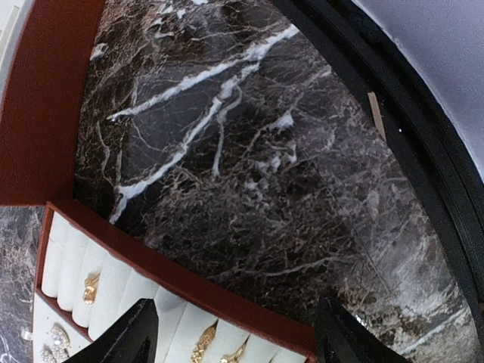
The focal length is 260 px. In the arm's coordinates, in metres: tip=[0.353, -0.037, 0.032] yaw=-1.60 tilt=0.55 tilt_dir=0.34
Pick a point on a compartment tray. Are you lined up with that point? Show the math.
Compartment tray: pixel (181, 284)
Where the gripper would land: (237, 310)
Gap right in the image ≈ -0.025 m
Gap up in the image ≈ 0.009 m
Image right, in the arm's axes = (cos(yaw), sin(yaw)) = (cos(-1.60), sin(-1.60)) = (-0.029, -1.000)
Image up, in the arm's axes = (-sin(yaw), cos(yaw)) = (1.000, -0.029)
Move = gap right · image right + gap up · image up = -0.025 · (-0.029, -1.000) + 0.009 · (1.000, -0.029) = (0.010, 0.025) m
Target = tip + move = (0.353, -0.037) + (0.010, 0.025) = (0.363, -0.012) m
Length of the move = √(0.010² + 0.025²) = 0.027 m
Lined up (within 0.02 m)? 0.027 ≥ 0.02, so no
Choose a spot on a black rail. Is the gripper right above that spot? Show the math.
Black rail: pixel (407, 144)
Where the gripper would land: (237, 310)
Gap right in the image ≈ 0.088 m
Gap up in the image ≈ 0.074 m
Image right, in the arm's axes = (cos(yaw), sin(yaw)) = (cos(-1.60), sin(-1.60)) = (-0.029, -1.000)
Image up, in the arm's axes = (-sin(yaw), cos(yaw)) = (1.000, -0.029)
Move = gap right · image right + gap up · image up = 0.088 · (-0.029, -1.000) + 0.074 · (1.000, -0.029) = (0.071, -0.090) m
Target = tip + move = (0.353, -0.037) + (0.071, -0.090) = (0.424, -0.127) m
Length of the move = √(0.071² + (-0.090)²) = 0.115 m
Lined up (within 0.02 m)? 0.115 ≥ 0.02, so no
